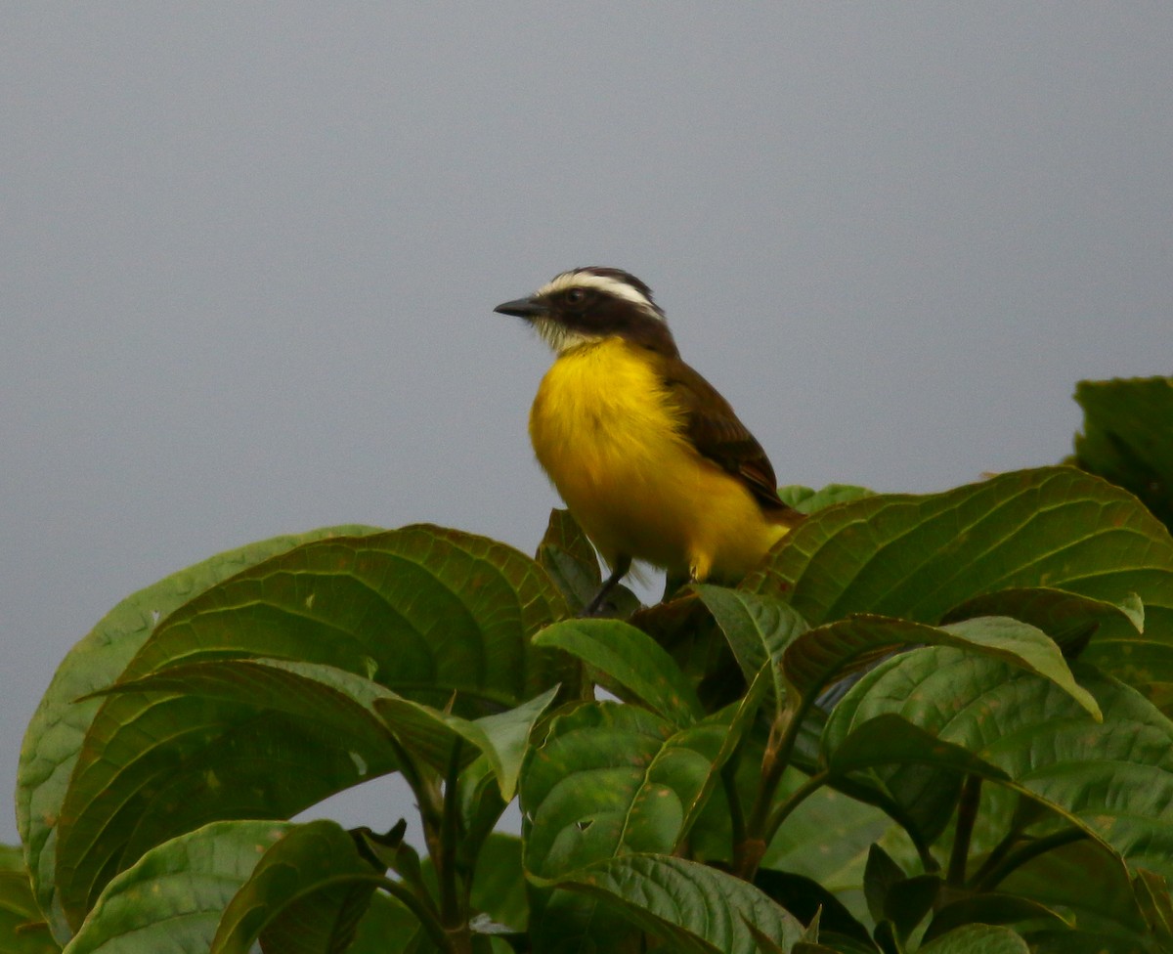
### How far back from the lens is the large broad leaf at (383, 618) in mm?
499 mm.

